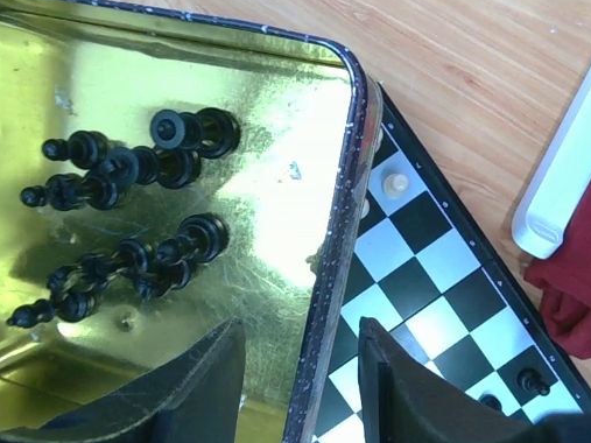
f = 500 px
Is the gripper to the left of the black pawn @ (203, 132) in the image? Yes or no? no
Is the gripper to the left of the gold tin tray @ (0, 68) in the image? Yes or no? no
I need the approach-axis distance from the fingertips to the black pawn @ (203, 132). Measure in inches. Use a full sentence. The along-axis distance from the fingertips to the black pawn @ (203, 132) works out to 2.9 inches.
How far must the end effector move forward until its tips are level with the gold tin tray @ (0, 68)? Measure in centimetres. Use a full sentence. To be level with the gold tin tray @ (0, 68), the gripper must still advance 11.0 centimetres.
